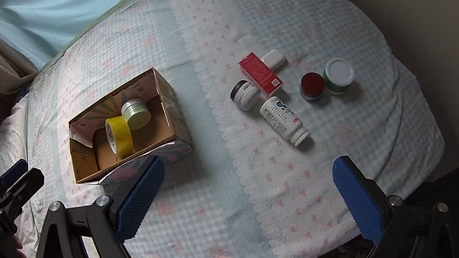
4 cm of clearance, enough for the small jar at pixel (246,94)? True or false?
false
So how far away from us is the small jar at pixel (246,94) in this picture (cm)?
Somewhere near 40.3 cm.
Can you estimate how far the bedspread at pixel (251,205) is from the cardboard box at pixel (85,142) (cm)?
That's roughly 46.5 cm.
